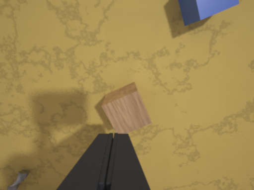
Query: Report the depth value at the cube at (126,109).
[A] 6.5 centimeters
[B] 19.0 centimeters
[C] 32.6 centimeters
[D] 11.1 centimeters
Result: D
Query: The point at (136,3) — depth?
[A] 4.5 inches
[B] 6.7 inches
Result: A
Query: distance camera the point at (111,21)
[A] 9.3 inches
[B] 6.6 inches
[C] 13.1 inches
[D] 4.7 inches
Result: D
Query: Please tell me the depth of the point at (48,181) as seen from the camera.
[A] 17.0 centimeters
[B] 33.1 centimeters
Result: A
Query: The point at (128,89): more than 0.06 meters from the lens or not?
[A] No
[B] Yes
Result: B
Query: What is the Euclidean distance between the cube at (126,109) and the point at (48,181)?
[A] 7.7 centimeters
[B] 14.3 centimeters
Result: B
